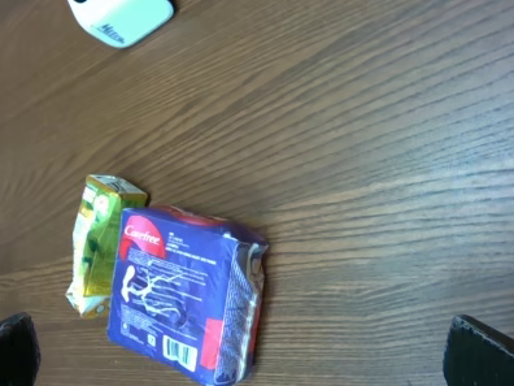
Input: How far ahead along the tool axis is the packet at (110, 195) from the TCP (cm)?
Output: 28.6 cm
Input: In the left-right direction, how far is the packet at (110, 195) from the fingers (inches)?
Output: 4.9 in to the left
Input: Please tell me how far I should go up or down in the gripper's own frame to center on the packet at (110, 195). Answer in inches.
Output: 4.2 in down
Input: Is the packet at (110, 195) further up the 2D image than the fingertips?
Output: yes
